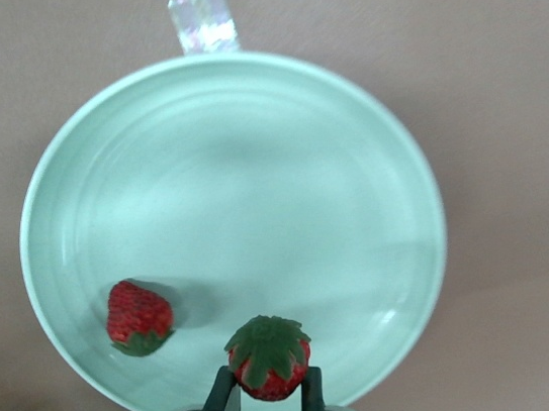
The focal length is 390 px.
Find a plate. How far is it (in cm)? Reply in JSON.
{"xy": [271, 177], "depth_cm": 19.2}
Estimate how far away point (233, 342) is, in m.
0.15
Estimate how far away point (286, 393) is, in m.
0.14
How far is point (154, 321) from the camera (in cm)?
19.0
